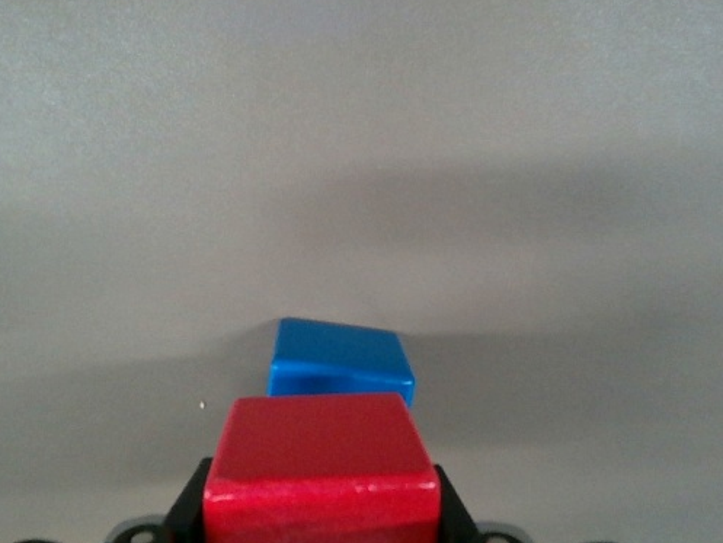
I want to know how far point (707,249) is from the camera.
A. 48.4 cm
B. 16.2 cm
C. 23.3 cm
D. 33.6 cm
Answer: C.
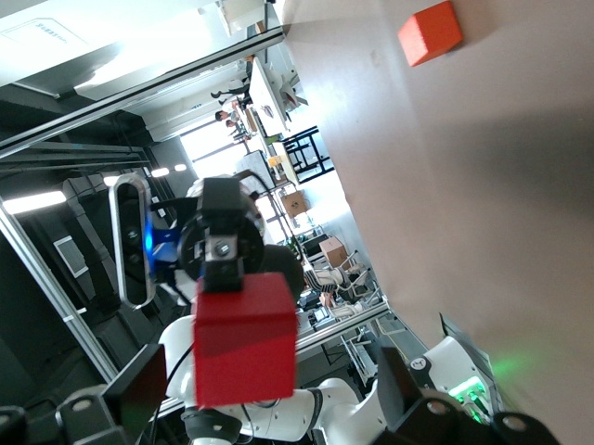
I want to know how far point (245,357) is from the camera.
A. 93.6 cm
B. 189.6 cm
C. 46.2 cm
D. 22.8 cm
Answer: D.
